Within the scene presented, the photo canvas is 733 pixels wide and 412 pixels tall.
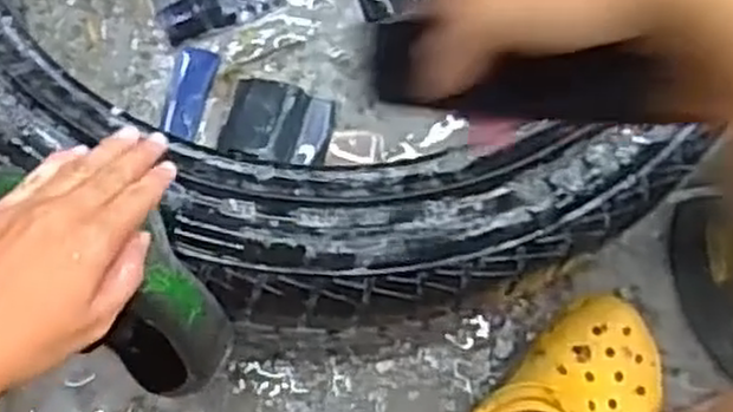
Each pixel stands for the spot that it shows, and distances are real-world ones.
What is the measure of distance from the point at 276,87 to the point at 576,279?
314mm

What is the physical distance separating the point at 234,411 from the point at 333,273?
0.26m

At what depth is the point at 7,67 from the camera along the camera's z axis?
513 millimetres

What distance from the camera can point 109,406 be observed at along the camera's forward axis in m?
0.71

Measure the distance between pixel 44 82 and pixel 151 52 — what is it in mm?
281

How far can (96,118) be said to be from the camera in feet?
1.72

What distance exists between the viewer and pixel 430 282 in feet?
1.74

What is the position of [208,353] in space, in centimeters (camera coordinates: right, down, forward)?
(-10.0, 9.2, 55.6)

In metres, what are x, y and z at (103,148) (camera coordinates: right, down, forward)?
(-0.143, -0.031, 0.469)

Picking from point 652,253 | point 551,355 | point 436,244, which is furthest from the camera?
point 652,253

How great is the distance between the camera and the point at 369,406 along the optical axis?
2.431 ft

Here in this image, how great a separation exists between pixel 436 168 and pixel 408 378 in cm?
26.1

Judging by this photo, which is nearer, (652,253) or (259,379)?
(259,379)

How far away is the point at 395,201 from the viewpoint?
531 mm

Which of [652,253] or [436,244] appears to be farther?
[652,253]

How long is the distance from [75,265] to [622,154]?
1.084ft

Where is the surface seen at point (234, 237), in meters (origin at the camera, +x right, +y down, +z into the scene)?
(-0.076, 0.018, 0.508)

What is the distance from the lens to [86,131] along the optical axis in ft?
1.68

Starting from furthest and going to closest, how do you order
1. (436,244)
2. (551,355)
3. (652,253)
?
(652,253), (551,355), (436,244)

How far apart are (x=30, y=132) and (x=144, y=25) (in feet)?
1.05

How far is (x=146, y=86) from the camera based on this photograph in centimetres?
78.4

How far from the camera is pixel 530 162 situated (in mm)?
547

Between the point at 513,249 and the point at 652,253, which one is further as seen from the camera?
the point at 652,253
